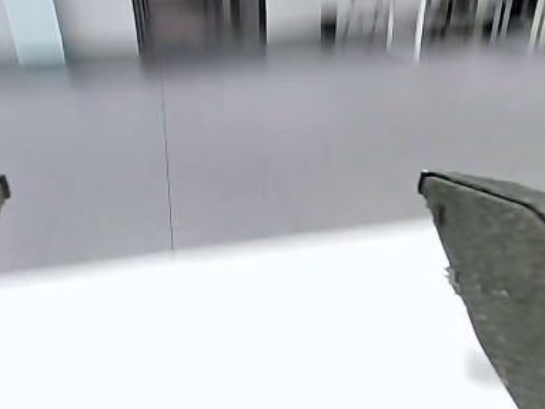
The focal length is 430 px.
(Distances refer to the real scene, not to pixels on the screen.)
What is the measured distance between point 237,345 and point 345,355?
0.232 feet

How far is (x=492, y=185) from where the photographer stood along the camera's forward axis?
0.08 metres

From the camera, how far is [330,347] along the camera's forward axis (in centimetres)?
29.5

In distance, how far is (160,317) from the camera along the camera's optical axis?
12.41 inches

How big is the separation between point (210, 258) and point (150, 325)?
0.08 meters

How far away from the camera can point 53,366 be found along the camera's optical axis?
281mm

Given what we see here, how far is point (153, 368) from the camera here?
28.1cm

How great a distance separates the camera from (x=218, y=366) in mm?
283

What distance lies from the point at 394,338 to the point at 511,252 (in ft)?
0.81

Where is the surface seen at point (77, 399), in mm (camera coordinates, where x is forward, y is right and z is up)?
(262, -118, -117)

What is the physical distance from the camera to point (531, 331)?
7.1 cm

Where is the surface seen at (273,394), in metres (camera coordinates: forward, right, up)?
(0.268, 0.000, -0.113)

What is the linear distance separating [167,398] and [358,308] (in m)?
0.14

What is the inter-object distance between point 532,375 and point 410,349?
0.24 metres

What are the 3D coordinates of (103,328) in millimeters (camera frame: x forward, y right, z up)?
(307, -121, -88)

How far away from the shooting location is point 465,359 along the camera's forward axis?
0.946ft

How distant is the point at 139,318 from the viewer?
0.32 metres
